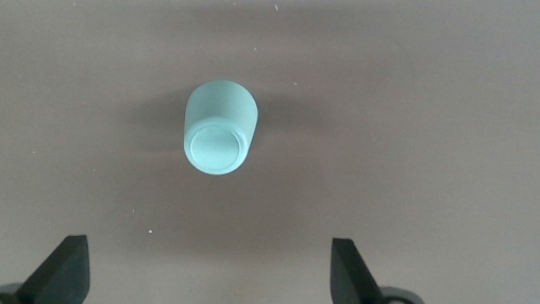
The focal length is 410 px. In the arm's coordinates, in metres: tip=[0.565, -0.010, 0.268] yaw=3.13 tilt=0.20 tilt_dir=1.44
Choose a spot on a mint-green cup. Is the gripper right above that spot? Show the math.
Mint-green cup: pixel (221, 113)
Spot straight below the gripper: (234, 74)
Offset right in the image ≈ -0.010 m
Offset up in the image ≈ -0.017 m
Image right, in the arm's axes = (cos(yaw), sin(yaw)) = (cos(3.13), sin(3.13)) = (-1.000, 0.012)
Image up, in the arm's axes = (-sin(yaw), cos(yaw)) = (-0.012, -1.000)
Move = offset right · image right + offset up · image up = -0.010 · (-1.000, 0.012) + (-0.017) · (-0.012, -1.000) = (0.010, 0.017) m
Goal = tip + move = (0.565, -0.010) + (0.010, 0.017) = (0.575, 0.007) m
Length of the move = √(0.010² + 0.017²) = 0.01972 m
Lined up (within 0.02 m)? 0.01972 < 0.02, so yes
